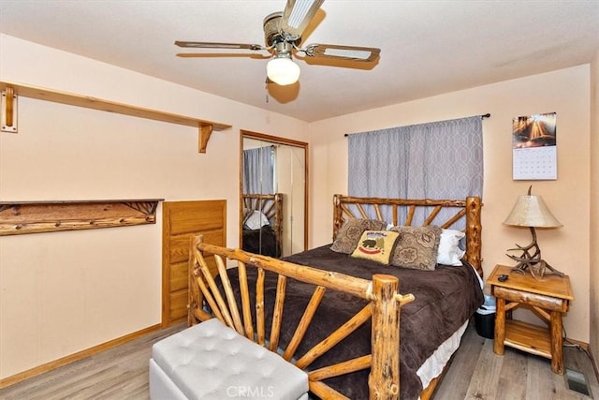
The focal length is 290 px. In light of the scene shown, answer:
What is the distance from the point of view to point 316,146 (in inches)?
174

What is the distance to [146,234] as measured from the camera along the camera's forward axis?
279 cm

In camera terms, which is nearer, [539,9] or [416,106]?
[539,9]

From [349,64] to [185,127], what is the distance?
178cm

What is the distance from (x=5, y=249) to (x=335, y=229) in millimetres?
3223

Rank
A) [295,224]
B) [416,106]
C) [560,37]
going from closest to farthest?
[560,37] < [416,106] < [295,224]

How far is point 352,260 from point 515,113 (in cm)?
210

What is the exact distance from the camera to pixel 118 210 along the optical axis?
8.52ft

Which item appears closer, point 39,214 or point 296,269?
point 296,269

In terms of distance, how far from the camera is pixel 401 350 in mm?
1450

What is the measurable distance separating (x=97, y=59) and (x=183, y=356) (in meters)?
2.40

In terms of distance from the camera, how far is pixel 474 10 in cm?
169

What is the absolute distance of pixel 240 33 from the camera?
1.97 meters

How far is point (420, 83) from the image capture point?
2.87 meters

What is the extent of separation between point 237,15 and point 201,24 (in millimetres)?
275

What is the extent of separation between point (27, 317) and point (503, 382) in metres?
3.51

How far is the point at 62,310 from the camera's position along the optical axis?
2.30 metres

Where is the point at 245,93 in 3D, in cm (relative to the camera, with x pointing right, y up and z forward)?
(-59, 117, 314)

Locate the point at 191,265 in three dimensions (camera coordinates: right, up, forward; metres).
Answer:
(-0.91, -0.55, 2.42)

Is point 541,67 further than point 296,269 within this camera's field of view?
Yes

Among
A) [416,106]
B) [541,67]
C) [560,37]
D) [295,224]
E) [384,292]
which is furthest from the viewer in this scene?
[295,224]

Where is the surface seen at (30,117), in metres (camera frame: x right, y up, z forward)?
(-2.00, 0.61, 2.14)

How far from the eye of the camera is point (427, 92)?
3125 millimetres
